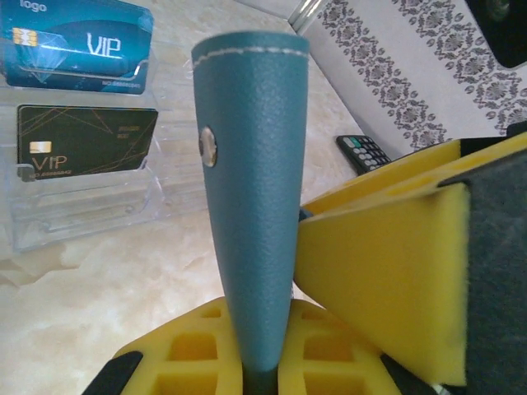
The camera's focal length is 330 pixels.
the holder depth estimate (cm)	5
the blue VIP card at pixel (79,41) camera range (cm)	20
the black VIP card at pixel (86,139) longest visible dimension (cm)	8
